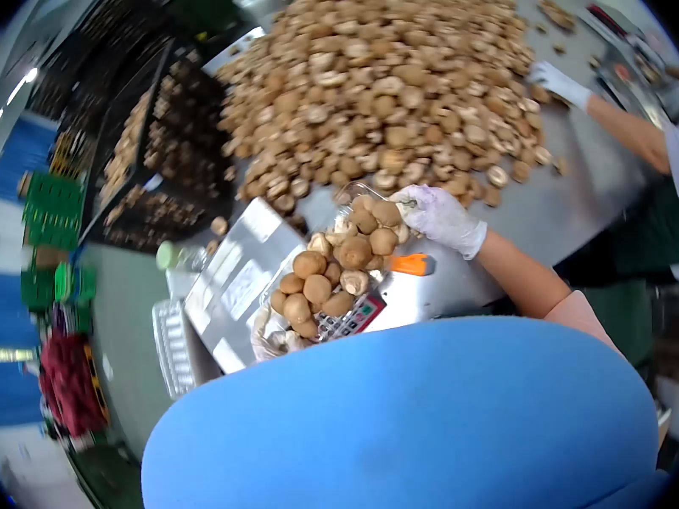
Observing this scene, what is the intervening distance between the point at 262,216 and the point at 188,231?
1.054ft

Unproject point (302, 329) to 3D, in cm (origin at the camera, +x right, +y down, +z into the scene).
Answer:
(-5.2, 10.7, 35.8)

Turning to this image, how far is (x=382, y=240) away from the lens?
343 millimetres

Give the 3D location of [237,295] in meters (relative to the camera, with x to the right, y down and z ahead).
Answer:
(-0.184, 0.073, 0.442)

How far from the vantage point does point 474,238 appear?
297mm

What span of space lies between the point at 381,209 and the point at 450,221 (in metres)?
0.10

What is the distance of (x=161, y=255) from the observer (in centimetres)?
49.6

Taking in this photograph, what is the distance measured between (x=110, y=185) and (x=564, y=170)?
1104mm

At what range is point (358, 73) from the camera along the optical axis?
370 mm

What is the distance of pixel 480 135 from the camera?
0.37 metres

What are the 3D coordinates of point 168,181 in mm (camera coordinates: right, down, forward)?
(-350, -153, 439)

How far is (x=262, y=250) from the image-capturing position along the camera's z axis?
0.44 metres

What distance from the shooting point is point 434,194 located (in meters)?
0.32

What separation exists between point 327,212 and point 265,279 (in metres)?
0.19

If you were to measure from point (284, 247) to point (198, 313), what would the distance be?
235 mm

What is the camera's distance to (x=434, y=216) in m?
0.32

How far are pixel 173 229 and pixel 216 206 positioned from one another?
0.14m

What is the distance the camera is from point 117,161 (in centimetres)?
48.2
